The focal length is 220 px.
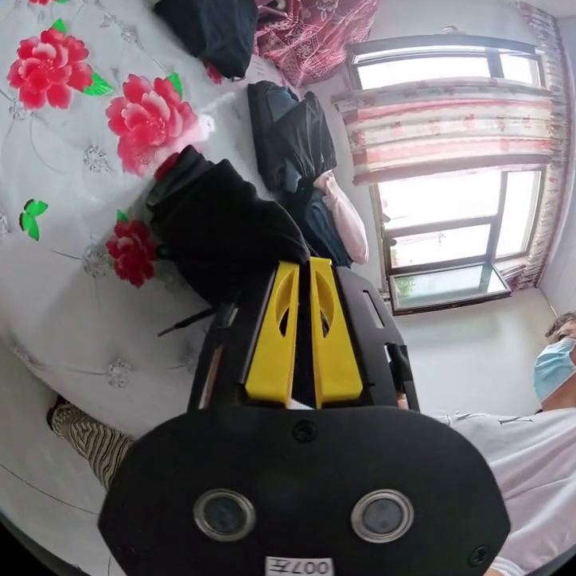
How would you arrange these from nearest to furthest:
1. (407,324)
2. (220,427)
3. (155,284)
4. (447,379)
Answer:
(220,427) < (155,284) < (447,379) < (407,324)

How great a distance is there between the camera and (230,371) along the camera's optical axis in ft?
0.232

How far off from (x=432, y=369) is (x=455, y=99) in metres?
2.341

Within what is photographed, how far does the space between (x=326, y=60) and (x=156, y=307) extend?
58.26 inches

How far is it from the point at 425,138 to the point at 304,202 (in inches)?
55.08

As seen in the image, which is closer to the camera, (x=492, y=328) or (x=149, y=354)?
(x=149, y=354)

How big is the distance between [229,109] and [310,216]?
350 millimetres

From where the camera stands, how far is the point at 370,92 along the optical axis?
1.041 meters

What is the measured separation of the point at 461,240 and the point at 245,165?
2602 mm

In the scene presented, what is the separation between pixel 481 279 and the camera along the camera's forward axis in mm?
2123

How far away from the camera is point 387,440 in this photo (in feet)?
0.153

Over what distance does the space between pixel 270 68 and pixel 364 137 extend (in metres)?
0.948

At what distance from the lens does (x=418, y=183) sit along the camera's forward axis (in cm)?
170.2

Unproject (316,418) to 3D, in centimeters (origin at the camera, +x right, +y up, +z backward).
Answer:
(0.7, -3.4, -5.3)

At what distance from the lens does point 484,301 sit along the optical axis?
1942mm

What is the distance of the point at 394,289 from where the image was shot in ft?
7.659

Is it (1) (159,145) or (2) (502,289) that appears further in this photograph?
(2) (502,289)

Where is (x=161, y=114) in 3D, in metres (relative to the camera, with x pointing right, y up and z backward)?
(-0.194, 0.241, -0.234)

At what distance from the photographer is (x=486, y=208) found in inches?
64.89

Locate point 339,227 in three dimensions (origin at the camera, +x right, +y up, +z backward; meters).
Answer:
(0.151, 0.180, -0.634)

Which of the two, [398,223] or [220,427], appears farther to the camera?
[398,223]

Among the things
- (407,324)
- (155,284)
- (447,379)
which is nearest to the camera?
(155,284)

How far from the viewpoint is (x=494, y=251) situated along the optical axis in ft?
6.285
